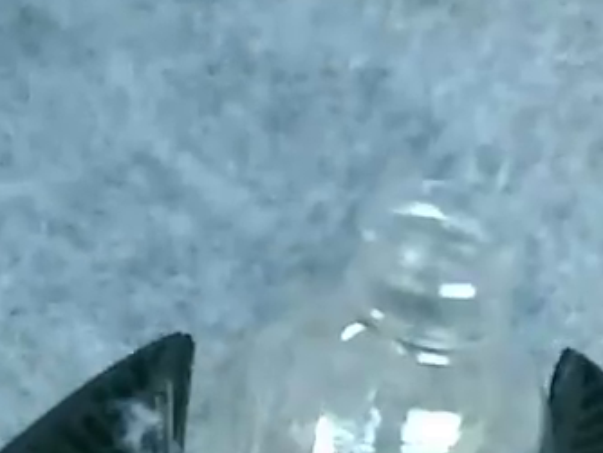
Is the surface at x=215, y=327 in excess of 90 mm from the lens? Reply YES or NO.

YES

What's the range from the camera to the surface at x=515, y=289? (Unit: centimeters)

roughly 11.9 cm

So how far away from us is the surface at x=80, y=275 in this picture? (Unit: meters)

roughly 0.120 m

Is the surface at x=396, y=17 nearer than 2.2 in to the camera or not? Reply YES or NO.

NO

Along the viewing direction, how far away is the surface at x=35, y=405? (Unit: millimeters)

roughly 131 mm

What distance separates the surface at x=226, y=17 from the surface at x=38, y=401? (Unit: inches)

roughly 2.7 in

